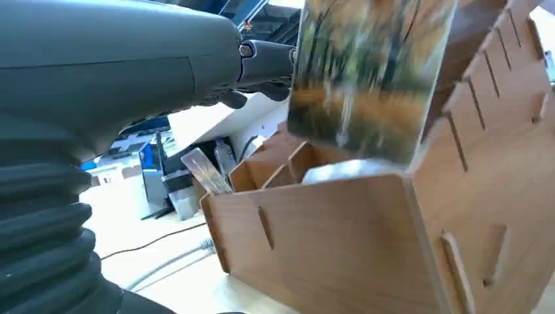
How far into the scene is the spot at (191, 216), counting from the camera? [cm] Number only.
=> 81.7
